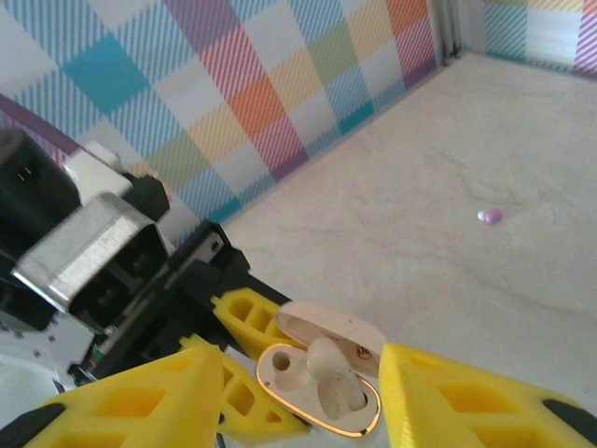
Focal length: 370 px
The earbud: still ahead of the fingertips after they advance 1 centimeter in the direction they face?
=> Yes
Relative to my fingertips, how far to the side is the earbud? No need to be exact. Tell me briefly.
=> For the earbud: 1 centimeter to the right.
